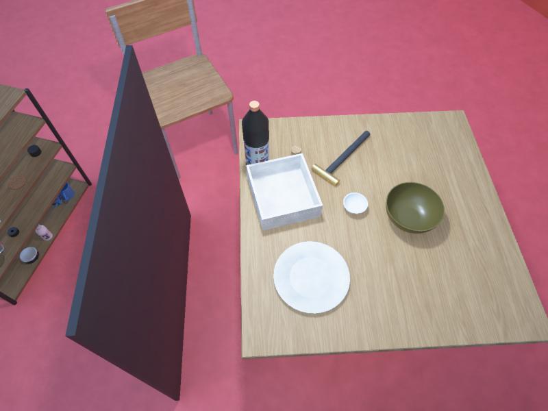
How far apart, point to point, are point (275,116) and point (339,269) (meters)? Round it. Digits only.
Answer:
1.6
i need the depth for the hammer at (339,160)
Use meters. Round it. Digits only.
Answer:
1.5
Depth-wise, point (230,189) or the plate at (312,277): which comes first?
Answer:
plate at (312,277)
